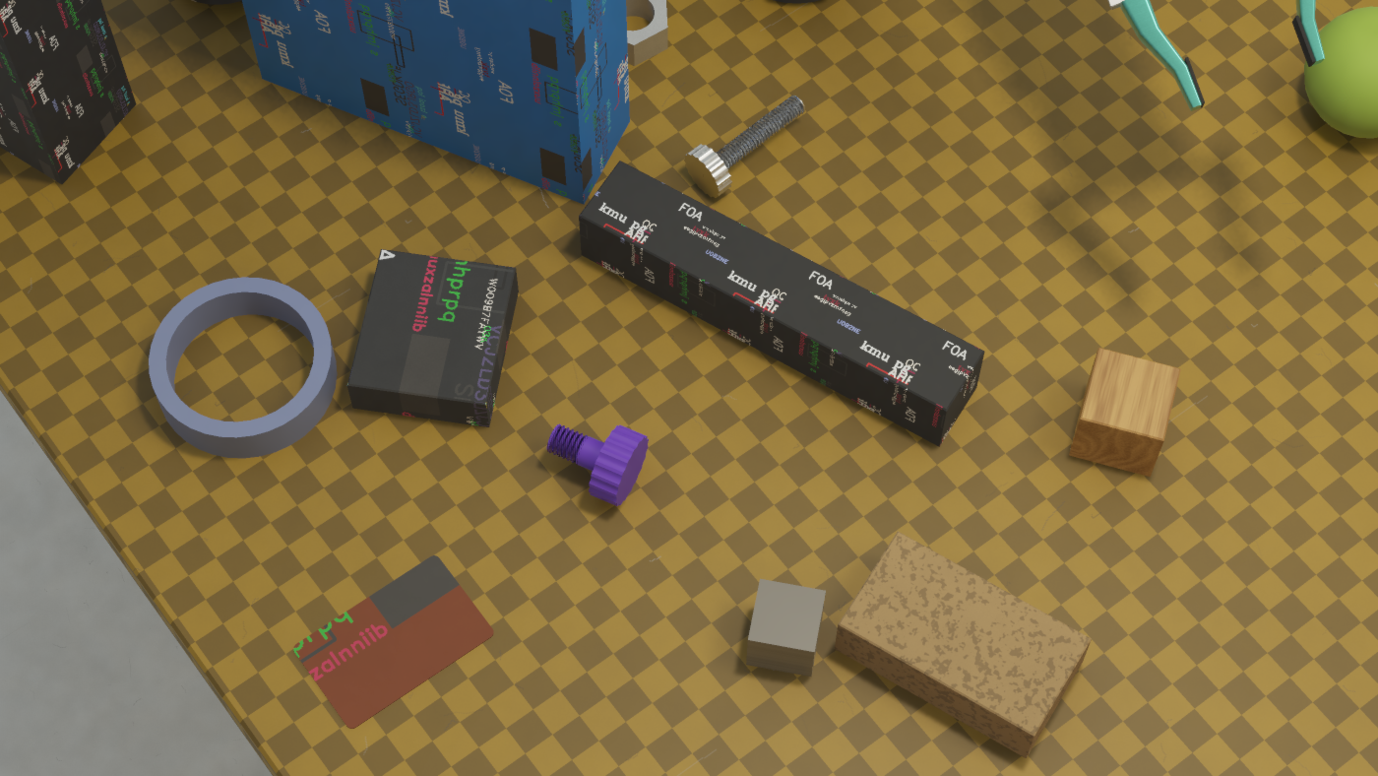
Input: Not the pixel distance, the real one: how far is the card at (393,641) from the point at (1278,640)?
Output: 1.4 feet
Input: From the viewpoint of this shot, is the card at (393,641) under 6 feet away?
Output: yes
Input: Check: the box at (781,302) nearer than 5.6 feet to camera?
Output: yes
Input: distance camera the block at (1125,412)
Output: 4.1 feet
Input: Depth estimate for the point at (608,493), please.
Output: 4.1 feet
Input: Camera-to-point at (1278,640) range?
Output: 4.1 feet
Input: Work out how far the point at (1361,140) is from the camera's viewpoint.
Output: 4.6 feet
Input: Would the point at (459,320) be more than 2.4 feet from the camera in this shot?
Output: yes
